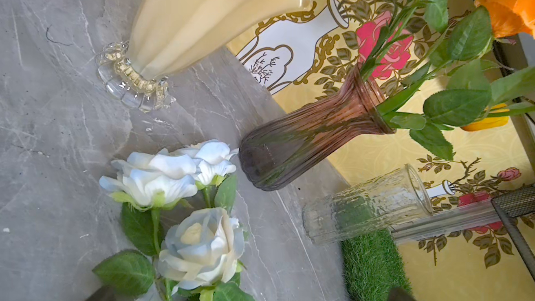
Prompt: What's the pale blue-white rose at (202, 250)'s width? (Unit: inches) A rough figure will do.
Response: 3 inches

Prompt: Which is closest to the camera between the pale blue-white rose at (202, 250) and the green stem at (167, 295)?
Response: the pale blue-white rose

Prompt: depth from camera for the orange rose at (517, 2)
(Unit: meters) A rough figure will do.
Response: 0.29 meters

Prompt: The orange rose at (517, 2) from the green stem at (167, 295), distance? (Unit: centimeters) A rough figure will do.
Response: 46 centimeters

